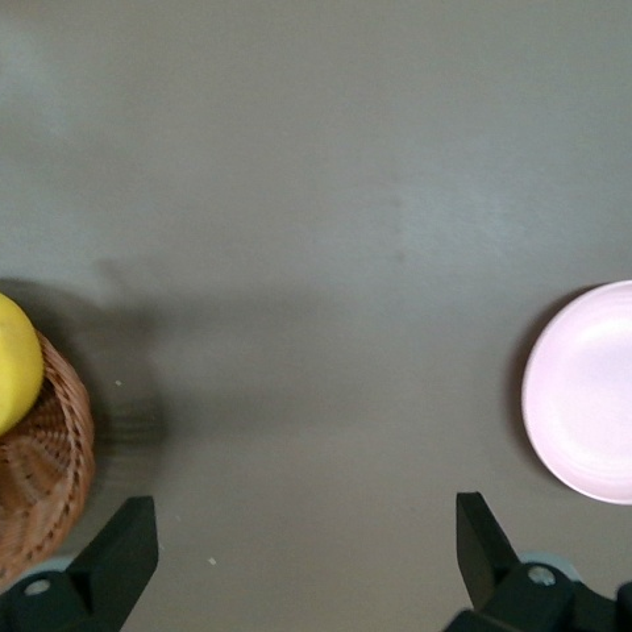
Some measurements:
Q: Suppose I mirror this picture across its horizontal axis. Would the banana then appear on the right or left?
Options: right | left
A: left
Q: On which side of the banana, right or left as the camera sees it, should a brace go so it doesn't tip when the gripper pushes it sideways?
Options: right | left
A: left
